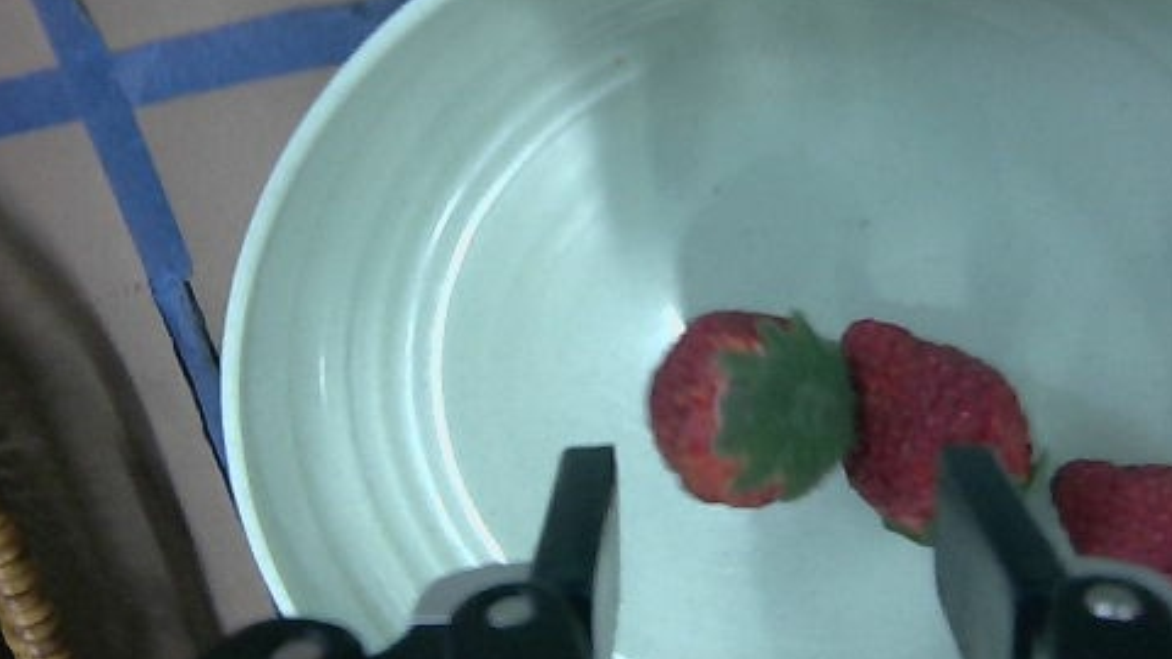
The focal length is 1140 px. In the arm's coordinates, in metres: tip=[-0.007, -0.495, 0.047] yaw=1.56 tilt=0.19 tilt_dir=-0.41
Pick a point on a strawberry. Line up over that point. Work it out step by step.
Strawberry: pixel (753, 396)
Going straight down, the gripper lands at: (784, 434)
Offset right in the image ~ -0.004 m
Offset up in the image ~ 0.006 m
Image right, in the arm's axes = (cos(yaw), sin(yaw)) = (cos(1.56), sin(1.56)) = (0.011, 1.000)
Image up, in the arm's axes = (-sin(yaw), cos(yaw)) = (-1.000, 0.011)
Move = offset right * image right + offset up * image up = -0.004 * (0.011, 1.000) + 0.006 * (-1.000, 0.011) = (-0.006, -0.004) m
New position = tip + move = (-0.007, -0.495) + (-0.006, -0.004) = (-0.013, -0.499) m
Distance to move = sqrt((-0.006)**2 + (-0.004)**2) = 0.007 m
Lined up already (within 0.02 m)? 0.007 < 0.02, so yes
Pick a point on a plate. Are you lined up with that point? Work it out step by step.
Plate: pixel (941, 93)
Going straight down, the gripper lands at: (784, 434)
Offset right in the image ~ 0.023 m
Offset up in the image ~ 0.048 m
Image right, in the arm's axes = (cos(yaw), sin(yaw)) = (cos(1.56), sin(1.56)) = (0.011, 1.000)
Image up, in the arm's axes = (-sin(yaw), cos(yaw)) = (-1.000, 0.011)
Move = offset right * image right + offset up * image up = 0.023 * (0.011, 1.000) + 0.048 * (-1.000, 0.011) = (-0.048, 0.024) m
New position = tip + move = (-0.007, -0.495) + (-0.048, 0.024) = (-0.055, -0.471) m
Distance to move = sqrt((-0.048)**2 + 0.024**2) = 0.054 m
Lined up (within 0.02 m)? 0.054 >= 0.02, so no
